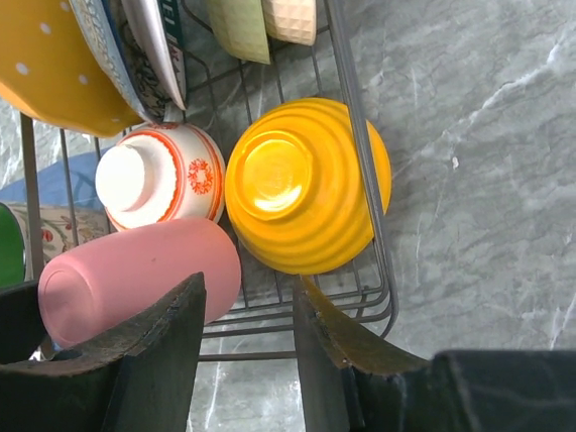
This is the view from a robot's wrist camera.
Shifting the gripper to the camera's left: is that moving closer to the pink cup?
Yes.

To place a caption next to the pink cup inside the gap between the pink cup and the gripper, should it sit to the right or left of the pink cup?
Right.

